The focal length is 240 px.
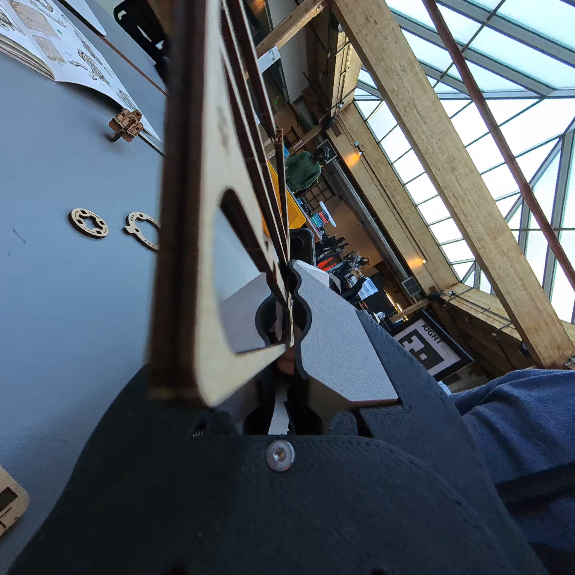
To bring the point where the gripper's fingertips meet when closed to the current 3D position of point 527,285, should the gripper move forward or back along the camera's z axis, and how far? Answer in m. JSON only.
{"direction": "forward", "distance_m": 3.844}

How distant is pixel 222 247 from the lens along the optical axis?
1.102ft

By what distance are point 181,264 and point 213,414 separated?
0.143 ft

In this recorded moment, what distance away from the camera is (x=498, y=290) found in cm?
410.5

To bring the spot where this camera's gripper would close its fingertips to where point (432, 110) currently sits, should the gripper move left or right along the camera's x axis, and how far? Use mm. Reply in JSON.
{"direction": "right", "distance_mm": 2255}

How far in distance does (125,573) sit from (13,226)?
0.157 m

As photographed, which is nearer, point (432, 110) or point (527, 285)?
point (432, 110)

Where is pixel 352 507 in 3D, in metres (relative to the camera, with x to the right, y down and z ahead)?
(0.012, 0.039, 0.043)

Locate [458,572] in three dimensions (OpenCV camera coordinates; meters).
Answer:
(0.026, 0.043, 0.037)

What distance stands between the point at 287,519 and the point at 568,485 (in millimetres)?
262

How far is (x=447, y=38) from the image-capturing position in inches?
134.61

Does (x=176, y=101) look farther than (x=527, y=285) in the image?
No

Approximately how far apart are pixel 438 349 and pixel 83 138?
3.386ft

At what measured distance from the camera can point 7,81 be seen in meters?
0.167

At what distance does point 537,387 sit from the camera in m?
0.266

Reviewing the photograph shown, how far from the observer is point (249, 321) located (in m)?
0.090

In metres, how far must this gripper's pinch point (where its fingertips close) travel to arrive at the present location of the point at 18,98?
0.220

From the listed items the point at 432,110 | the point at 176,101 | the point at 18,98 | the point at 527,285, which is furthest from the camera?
the point at 527,285

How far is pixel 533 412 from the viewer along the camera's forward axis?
233 mm

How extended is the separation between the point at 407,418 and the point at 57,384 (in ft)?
0.434

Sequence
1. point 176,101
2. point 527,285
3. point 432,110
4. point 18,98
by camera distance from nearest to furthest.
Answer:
point 176,101, point 18,98, point 432,110, point 527,285

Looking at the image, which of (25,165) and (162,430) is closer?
(162,430)

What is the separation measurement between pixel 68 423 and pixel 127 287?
3.32 inches

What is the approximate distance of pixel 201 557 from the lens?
0.126ft

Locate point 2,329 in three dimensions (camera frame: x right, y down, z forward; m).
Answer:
(-0.113, 0.017, 0.095)

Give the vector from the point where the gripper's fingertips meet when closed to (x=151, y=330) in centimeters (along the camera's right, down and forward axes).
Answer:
(-2.0, 2.1, -11.6)

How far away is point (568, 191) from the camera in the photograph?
183.42 inches
